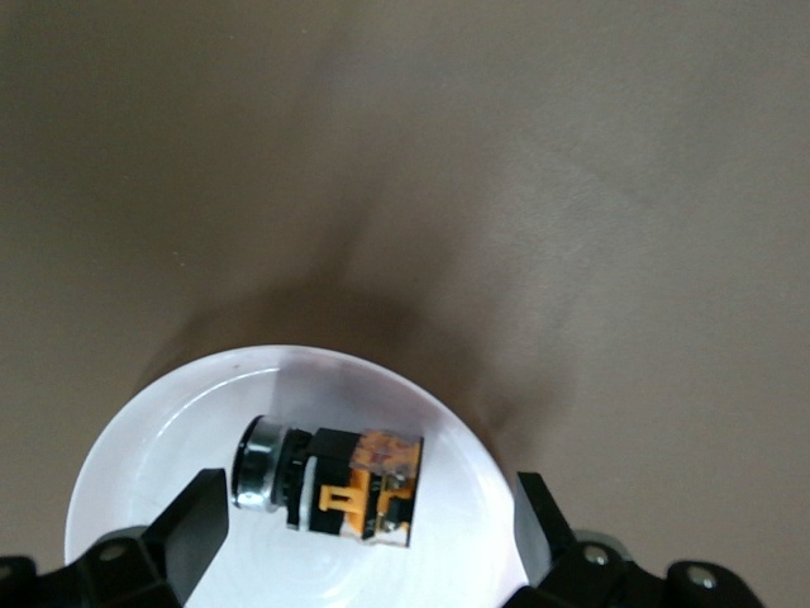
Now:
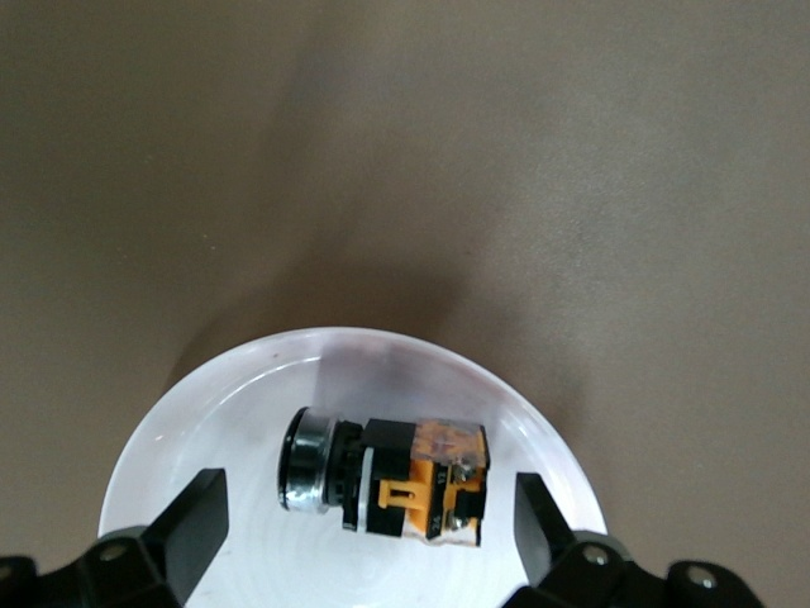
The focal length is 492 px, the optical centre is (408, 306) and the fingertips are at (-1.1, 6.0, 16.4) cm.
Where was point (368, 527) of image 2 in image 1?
[311, 527]
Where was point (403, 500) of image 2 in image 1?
[342, 504]
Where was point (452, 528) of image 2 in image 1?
[385, 530]
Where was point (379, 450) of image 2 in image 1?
[322, 458]
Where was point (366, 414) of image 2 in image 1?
[317, 424]
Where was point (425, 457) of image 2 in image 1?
[362, 467]
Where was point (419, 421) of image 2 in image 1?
[365, 431]
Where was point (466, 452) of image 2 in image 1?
[400, 463]
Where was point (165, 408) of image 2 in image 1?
[131, 412]
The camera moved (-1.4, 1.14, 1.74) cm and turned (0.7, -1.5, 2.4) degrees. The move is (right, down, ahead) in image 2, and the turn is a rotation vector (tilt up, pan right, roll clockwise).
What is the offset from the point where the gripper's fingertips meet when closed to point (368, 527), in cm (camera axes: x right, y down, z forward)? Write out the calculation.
Match in image 1: (311, 527)
Lens distortion: small
With the camera's turn undone = (311, 527) rotated by (-0.7, 1.5, -2.4) degrees = (333, 537)
Parallax in x = 333 − 368 = -35 px
Pixels from centre = 333 − 408 = -75 px
Depth = (focal length × move right − pixels from centre × move ahead) ÷ parallax = (492 × (-1.4) − (-75) × 1.74) ÷ (-35) = (-688.8 − (-130.5)) ÷ (-35) = -558.3 ÷ (-35) = 16.0 cm
Right of the camera = (x − centre x) × depth ÷ focal length = (368 − 408) × 16.0 ÷ 492 = -1.3 cm
Down from the camera = (y − centre y) × depth ÷ focal length = (527 − 306) × 16.0 ÷ 492 = 7.2 cm
From the fingertips = (right, down, depth) − fingertips = (-1.3, 7.2, 16.0) − (-1.1, 6.0, 16.4) = (-0.2, 1.2, -0.4) cm
Is that point where the fingertips would close? maybe
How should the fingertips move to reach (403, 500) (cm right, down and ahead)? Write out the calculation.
Match in image 1: (342, 504)
Lens distortion: small
With the camera's turn undone = (342, 504) rotated by (-0.7, 1.5, -2.4) degrees = (363, 513)
Parallax in x = 363 − 403 = -40 px
Pixels from centre = 363 − 408 = -45 px
Depth = (focal length × move right − pixels from centre × move ahead) ÷ parallax = (492 × (-1.4) − (-45) × 1.74) ÷ (-40) = (-688.8 − (-78.3)) ÷ (-40) = -610.5 ÷ (-40) = 15.3 cm
Right of the camera = (x − centre x) × depth ÷ focal length = (403 − 408) × 15.3 ÷ 492 = -0.2 cm
Down from the camera = (y − centre y) × depth ÷ focal length = (500 − 306) × 15.3 ÷ 492 = 6.0 cm
From the fingertips = (right, down, depth) − fingertips = (-0.2, 6.0, 15.3) − (-1.1, 6.0, 16.4) = (0.9, 0.0, -1.1) cm
Is that point where the fingertips would close? yes
